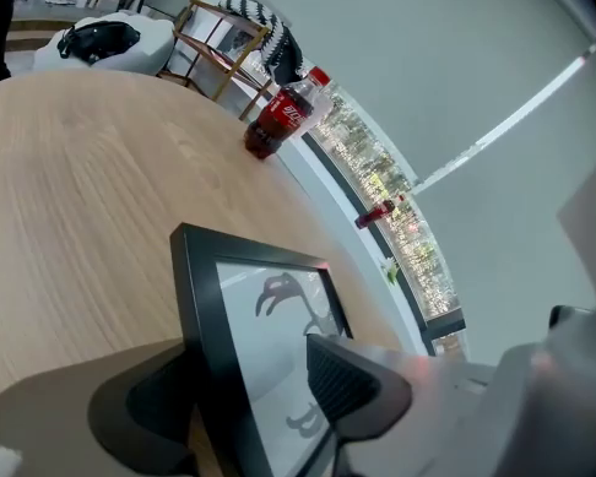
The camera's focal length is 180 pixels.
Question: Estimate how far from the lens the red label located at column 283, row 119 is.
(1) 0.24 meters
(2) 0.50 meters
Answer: (1)

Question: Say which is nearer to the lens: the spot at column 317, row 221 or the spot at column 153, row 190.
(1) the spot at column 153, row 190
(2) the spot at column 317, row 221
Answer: (1)

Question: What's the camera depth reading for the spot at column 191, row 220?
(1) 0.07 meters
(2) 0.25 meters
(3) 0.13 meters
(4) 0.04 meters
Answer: (3)

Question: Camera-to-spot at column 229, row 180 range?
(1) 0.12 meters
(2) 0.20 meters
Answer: (2)

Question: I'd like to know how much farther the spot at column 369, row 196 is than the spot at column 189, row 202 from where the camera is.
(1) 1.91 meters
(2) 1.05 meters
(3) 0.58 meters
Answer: (2)

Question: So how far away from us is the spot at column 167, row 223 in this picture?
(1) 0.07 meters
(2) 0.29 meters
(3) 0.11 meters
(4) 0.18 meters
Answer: (3)

